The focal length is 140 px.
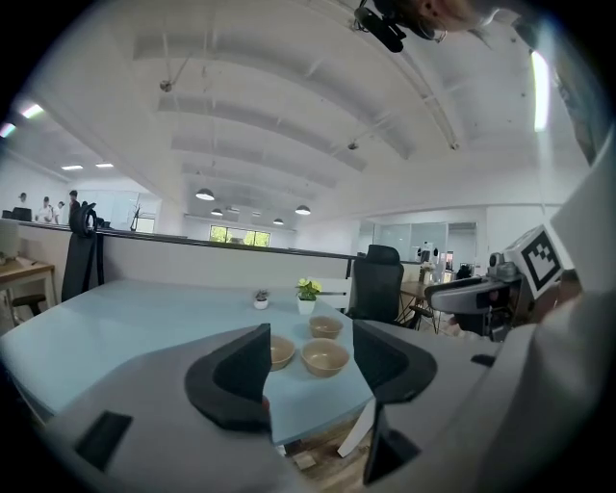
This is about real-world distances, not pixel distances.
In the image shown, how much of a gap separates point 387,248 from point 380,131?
269.7 cm

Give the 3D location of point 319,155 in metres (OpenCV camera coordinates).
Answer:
(0.229, -2.578, 3.619)

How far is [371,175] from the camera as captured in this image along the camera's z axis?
12.257 feet

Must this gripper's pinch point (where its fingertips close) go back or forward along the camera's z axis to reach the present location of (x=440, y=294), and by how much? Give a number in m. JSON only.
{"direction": "forward", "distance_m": 0.036}

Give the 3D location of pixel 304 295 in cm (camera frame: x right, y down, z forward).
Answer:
(-2.5, 19.1, 57.3)

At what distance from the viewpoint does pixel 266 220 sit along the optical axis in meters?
5.614

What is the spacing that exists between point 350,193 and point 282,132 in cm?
263.6

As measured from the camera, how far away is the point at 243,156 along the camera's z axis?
3.595m

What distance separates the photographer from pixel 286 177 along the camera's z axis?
15.310 feet

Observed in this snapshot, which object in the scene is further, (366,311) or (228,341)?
(366,311)

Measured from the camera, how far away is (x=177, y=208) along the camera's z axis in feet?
13.474

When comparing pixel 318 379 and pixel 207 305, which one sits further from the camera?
pixel 207 305

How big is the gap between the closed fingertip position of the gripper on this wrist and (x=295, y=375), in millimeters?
288

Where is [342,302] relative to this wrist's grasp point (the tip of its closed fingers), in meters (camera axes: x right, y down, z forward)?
(0.235, 0.371, 0.960)

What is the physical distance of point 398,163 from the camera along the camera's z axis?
3044 millimetres

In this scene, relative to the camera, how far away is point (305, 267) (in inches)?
41.22

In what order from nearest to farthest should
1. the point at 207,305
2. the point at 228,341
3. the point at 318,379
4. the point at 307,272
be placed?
the point at 228,341, the point at 318,379, the point at 207,305, the point at 307,272

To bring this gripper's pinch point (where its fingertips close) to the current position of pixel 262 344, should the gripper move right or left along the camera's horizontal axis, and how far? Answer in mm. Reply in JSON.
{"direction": "left", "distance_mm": 38}

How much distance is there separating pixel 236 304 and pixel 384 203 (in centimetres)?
383.8

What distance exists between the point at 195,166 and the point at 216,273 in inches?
200.22

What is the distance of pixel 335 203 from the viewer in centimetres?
486.5

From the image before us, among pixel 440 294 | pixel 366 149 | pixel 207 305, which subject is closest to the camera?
pixel 440 294

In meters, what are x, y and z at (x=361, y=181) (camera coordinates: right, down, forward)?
(1.522, -2.010, 4.005)

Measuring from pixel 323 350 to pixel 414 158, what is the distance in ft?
13.657

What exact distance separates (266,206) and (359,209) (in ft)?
12.062

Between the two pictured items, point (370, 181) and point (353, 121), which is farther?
point (370, 181)

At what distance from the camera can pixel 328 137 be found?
2948 mm
